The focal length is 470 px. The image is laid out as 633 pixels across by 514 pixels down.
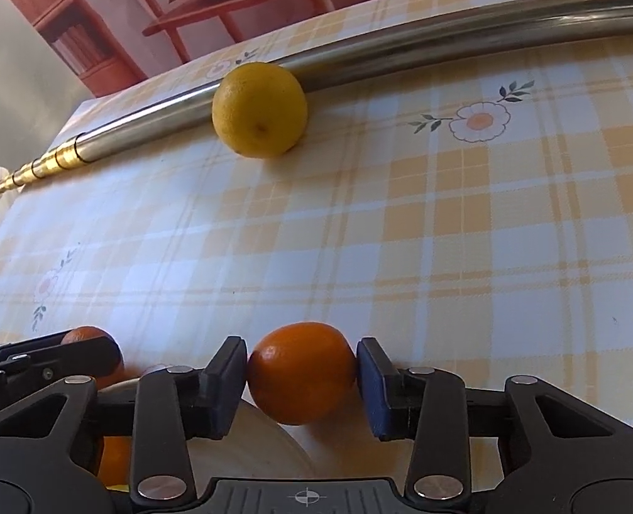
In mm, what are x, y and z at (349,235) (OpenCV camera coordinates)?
(15, -10, 214)

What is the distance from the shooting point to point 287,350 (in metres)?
0.134

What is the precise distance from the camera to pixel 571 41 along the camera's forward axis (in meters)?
0.214

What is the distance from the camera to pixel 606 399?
4.91 inches

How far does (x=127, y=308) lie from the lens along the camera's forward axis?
0.847 ft

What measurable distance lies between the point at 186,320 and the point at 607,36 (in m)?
0.274

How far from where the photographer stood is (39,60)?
101.8 cm

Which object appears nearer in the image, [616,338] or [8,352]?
[616,338]

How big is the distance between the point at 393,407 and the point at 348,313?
0.313 ft

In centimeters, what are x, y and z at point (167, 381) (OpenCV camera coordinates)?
(-3.0, 2.5, 9.0)

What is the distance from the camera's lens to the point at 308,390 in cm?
13.1

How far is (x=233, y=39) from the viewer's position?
75.7 centimetres

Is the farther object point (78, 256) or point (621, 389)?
point (78, 256)

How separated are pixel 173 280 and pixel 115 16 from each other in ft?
2.425

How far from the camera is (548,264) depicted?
0.527 feet

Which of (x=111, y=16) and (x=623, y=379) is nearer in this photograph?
(x=623, y=379)

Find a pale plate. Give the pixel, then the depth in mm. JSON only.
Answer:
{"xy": [261, 448], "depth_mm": 138}

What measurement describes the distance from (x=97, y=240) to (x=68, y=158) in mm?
142
